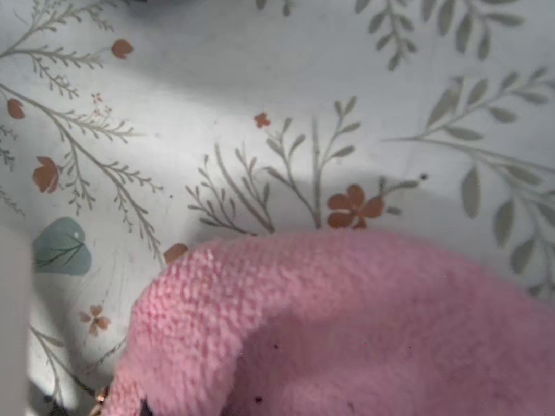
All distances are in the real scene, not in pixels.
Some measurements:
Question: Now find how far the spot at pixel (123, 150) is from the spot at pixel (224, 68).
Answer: 3.8 cm

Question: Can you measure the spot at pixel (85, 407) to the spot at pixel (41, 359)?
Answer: 2.3 cm

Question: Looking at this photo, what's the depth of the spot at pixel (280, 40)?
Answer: 9.7 cm

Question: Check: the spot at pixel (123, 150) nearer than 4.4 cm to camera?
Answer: No

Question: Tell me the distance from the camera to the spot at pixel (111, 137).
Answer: 10.1 cm

